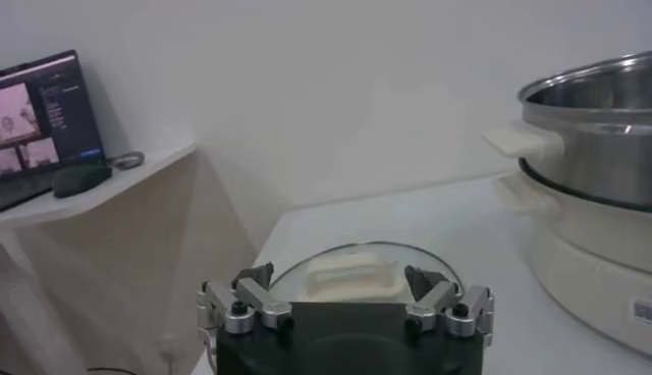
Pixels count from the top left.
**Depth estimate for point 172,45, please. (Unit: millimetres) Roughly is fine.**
740 mm.

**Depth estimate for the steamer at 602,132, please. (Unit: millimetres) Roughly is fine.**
237 mm.

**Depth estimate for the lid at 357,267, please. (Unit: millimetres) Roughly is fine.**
419 mm.

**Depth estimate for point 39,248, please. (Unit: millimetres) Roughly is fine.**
1033 mm.

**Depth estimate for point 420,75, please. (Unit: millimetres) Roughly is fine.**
673 mm.

